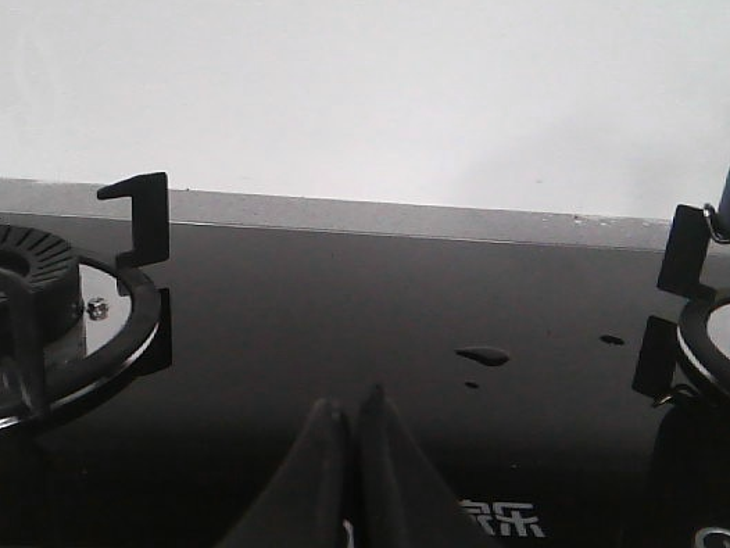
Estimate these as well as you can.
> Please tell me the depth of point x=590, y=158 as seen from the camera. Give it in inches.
21.9 inches
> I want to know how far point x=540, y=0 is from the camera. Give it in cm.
50.9 centimetres
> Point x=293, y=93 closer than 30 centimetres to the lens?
no
